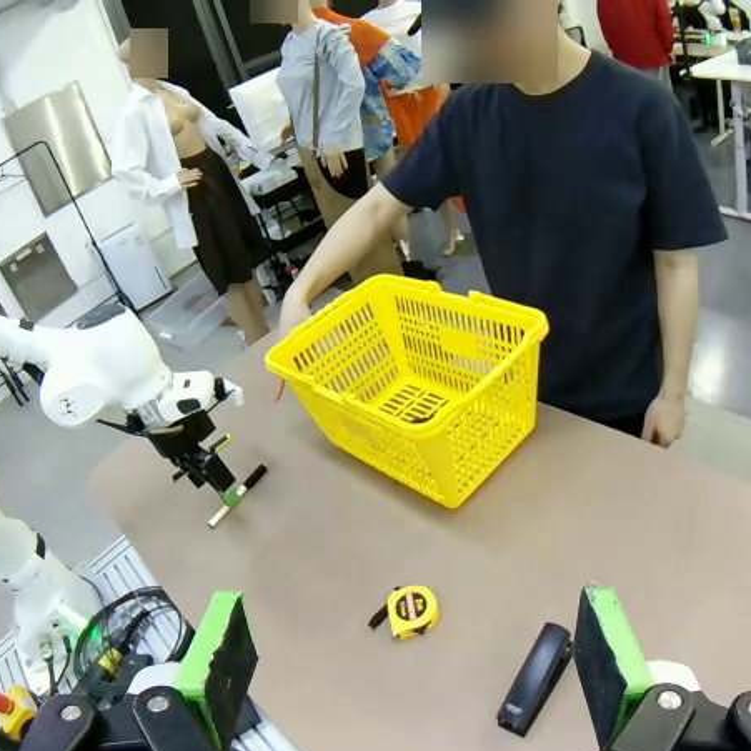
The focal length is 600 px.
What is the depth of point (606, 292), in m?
0.85
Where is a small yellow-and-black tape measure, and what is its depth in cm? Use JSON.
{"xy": [408, 611], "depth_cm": 68.4}
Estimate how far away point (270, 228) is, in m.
3.27
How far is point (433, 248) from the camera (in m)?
3.48
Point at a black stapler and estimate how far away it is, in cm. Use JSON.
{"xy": [537, 675], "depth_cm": 55.3}
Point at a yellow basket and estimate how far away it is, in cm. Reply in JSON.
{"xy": [413, 383], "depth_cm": 103.1}
